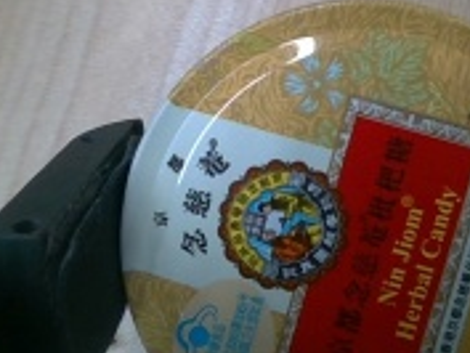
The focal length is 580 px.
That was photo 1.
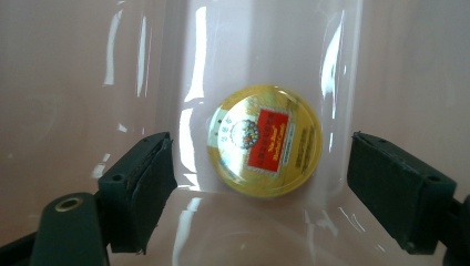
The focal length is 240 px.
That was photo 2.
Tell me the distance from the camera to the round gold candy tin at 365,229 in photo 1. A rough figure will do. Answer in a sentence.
Seen from the camera, the round gold candy tin at 365,229 in photo 1 lies at a depth of 3 in.
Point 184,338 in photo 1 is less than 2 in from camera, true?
Nope.
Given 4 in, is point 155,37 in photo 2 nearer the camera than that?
Nope.
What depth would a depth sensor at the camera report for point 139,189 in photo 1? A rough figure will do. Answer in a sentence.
Seen from the camera, point 139,189 in photo 1 lies at a depth of 3 in.
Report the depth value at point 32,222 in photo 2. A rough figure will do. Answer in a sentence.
The range from the camera to point 32,222 in photo 2 is 7 in.
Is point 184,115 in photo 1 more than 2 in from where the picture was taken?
Yep.
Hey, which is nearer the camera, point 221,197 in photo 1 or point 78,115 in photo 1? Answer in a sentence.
Out of point 221,197 in photo 1 and point 78,115 in photo 1, closest to the camera is point 221,197 in photo 1.
